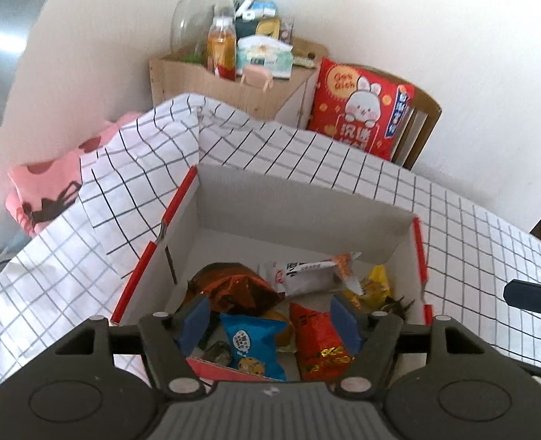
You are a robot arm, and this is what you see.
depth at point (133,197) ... 40.7 cm
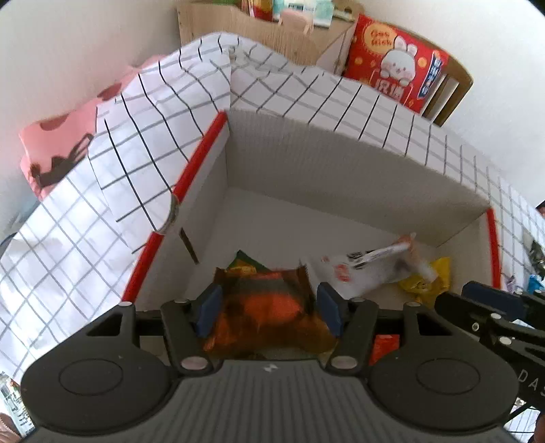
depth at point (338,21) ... 53.5 cm
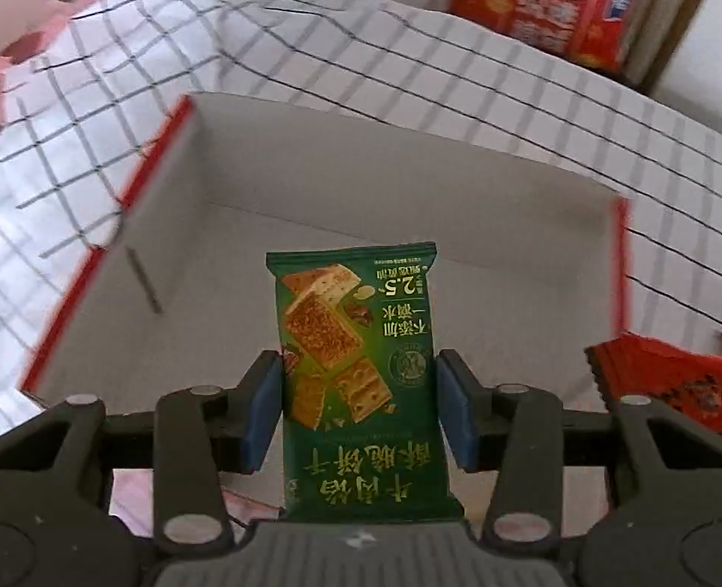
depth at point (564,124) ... 47.6 cm
